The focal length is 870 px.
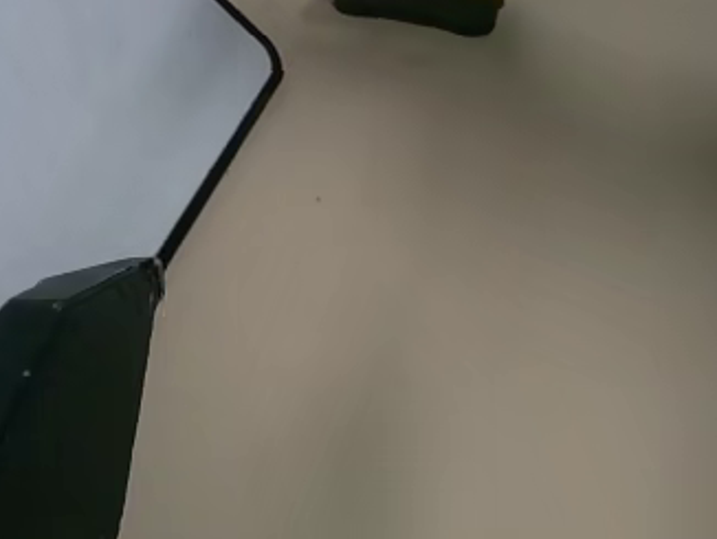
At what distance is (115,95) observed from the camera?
271mm

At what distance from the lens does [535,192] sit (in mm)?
289

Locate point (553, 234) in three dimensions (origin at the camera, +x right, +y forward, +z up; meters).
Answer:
(0.062, 0.276, 0.011)

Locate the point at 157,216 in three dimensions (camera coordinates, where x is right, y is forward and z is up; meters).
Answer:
(-0.062, 0.270, 0.017)

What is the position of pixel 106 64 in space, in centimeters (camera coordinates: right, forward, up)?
(-7.9, 27.2, 6.5)

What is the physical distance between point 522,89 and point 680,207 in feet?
0.248

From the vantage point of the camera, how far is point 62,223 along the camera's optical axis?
0.245m

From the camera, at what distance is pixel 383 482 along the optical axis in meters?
0.222

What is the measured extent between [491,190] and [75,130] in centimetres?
13.3

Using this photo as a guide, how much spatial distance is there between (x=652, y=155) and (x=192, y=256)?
161 mm

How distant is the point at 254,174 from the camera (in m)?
0.292

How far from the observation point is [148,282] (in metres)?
0.102

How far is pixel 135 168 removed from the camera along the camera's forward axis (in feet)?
0.881

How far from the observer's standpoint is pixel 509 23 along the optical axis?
348 mm

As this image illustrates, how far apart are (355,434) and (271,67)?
0.157 metres

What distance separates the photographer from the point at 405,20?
1.144 ft

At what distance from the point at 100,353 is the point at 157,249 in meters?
0.190

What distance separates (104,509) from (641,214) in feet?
0.767
